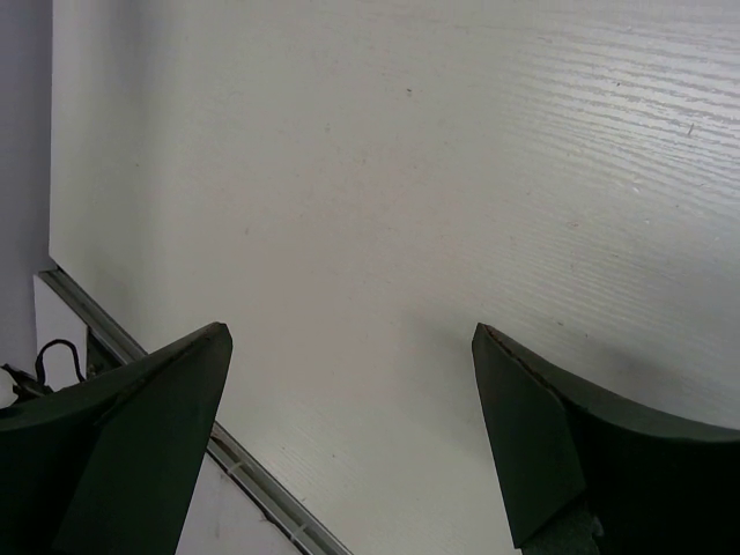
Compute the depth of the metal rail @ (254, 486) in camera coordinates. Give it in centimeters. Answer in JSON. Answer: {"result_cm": 42.8}
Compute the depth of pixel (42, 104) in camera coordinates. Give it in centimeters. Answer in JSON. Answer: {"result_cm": 63.5}
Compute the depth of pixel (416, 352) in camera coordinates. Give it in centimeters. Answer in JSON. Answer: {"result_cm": 29.8}
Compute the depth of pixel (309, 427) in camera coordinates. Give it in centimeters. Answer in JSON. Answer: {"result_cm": 37.3}
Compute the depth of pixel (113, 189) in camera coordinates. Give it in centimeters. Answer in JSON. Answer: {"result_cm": 53.7}
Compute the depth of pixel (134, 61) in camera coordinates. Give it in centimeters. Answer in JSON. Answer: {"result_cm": 47.3}
